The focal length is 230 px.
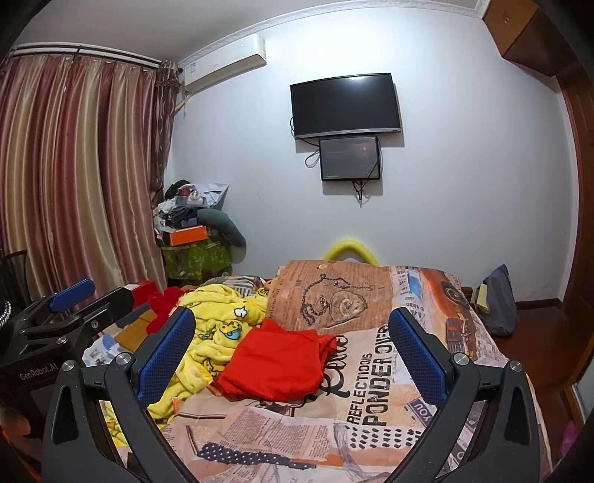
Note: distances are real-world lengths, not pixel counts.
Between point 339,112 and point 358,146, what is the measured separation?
271 millimetres

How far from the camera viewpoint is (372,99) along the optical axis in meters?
1.208

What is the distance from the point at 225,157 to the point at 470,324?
6.483ft

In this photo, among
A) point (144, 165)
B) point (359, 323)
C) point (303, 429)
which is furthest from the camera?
point (144, 165)

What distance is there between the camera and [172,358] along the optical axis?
0.088 m

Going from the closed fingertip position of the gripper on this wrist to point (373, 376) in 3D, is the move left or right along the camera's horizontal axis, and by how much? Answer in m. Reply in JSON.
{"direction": "right", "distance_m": 0.171}

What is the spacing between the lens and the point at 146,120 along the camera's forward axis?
1602 mm

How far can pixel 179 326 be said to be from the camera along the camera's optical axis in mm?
99

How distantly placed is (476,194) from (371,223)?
83.2 centimetres

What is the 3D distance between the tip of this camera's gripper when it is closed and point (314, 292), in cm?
65.6

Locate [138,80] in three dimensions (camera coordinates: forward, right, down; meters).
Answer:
(1.386, -1.441, -1.573)

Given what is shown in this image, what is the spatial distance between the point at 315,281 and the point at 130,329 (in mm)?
755

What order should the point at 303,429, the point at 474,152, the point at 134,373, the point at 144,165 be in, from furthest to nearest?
the point at 144,165
the point at 474,152
the point at 303,429
the point at 134,373

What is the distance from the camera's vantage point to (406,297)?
660 millimetres

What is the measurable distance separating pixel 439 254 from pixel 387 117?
1.003 meters

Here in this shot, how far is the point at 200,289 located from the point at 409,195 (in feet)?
4.487

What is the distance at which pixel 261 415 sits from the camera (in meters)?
0.338

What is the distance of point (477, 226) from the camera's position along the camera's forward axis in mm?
1206

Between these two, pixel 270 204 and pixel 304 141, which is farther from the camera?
pixel 270 204

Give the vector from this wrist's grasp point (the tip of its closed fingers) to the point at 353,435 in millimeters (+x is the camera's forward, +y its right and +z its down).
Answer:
(131, 101, 268)

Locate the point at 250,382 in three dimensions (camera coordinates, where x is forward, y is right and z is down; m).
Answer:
(0.411, -0.082, 0.285)

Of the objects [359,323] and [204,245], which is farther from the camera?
[204,245]

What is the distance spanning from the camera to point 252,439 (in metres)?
0.279

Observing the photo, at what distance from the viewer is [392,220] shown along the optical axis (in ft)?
4.756

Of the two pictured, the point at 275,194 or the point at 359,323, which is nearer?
the point at 359,323

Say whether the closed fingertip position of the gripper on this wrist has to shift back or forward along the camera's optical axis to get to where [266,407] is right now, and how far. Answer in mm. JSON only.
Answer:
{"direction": "forward", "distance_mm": 232}

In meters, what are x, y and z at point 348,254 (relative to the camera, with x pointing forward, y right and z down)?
(1.596, 0.421, 0.067)
